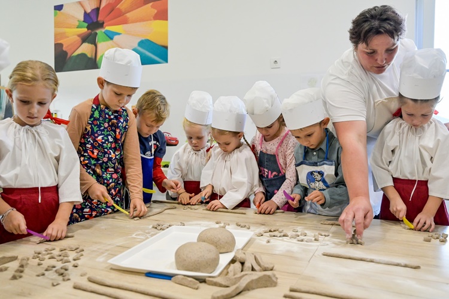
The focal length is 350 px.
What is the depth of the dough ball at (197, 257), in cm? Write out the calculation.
Edges: (174, 257), (219, 257)
Actual size ≈ 11.3 cm
Size in the image = 219 - 174 = 45 px
Depth = focal length · actual size / size in the image = 350 · 11.3 / 45 = 87.9 cm
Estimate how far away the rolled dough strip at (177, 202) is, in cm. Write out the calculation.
Edges: (151, 201), (202, 204)
Actual size ≈ 27.2 cm
Size in the image = √((202 - 151)² + (204 - 201)²) = 51 px
Depth = focal length · actual size / size in the image = 350 · 27.2 / 51 = 186.7 cm
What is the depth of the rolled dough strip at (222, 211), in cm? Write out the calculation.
Edges: (203, 209), (246, 213)
Actual size ≈ 20.2 cm
Size in the image = √((246 - 203)² + (213 - 209)²) = 43 px
Depth = focal length · actual size / size in the image = 350 · 20.2 / 43 = 164.4 cm
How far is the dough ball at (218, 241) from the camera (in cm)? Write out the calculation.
Edges: (200, 232), (234, 249)
Actual size ≈ 11.1 cm
Size in the image = √((234 - 200)² + (249 - 232)²) = 38 px
Depth = focal length · actual size / size in the image = 350 · 11.1 / 38 = 102.2 cm
